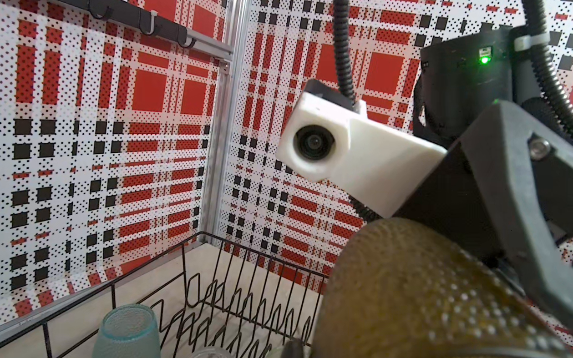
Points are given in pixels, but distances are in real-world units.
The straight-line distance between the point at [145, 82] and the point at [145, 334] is 429 mm.
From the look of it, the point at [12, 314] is 516 mm from the camera.
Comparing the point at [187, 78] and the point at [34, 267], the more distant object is the point at [187, 78].
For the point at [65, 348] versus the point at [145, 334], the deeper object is the point at [65, 348].
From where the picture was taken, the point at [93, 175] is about 576 mm away.
